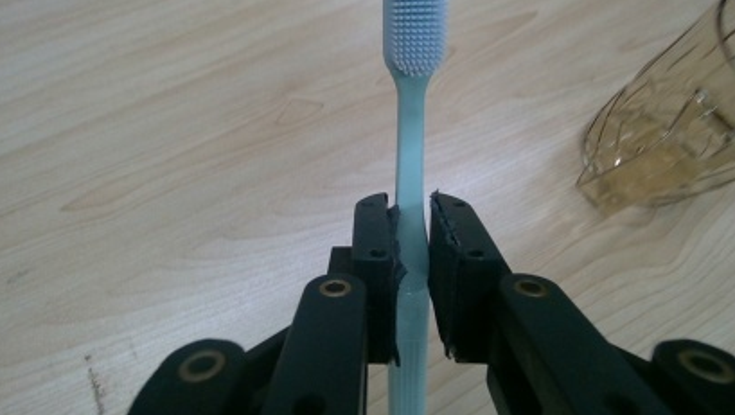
I'm wondering how far the spot at pixel (x=198, y=20) is from the spot at pixel (x=45, y=347). (in inches) Number only. -> 8.2
What's the length of the vector from the spot at pixel (x=74, y=137) to the spot at pixel (x=687, y=148), in inches? Number only. -> 12.7
Could you estimate how far the spot at pixel (x=520, y=135) is from the camera, in inches? Number only. -> 9.7
Report the depth value at the spot at pixel (x=45, y=347). (in inches) Number only. -> 7.6
From the camera's point of view, is the spot at pixel (x=74, y=137) more than 22 inches away? Yes or no? -> no
Can you tell how far the spot at pixel (x=327, y=302) is from the camera, in inches? Number only. -> 2.7
Next, the distance between the spot at pixel (x=327, y=302) and the spot at pixel (x=520, y=135). (in inches) Number only. -> 8.4
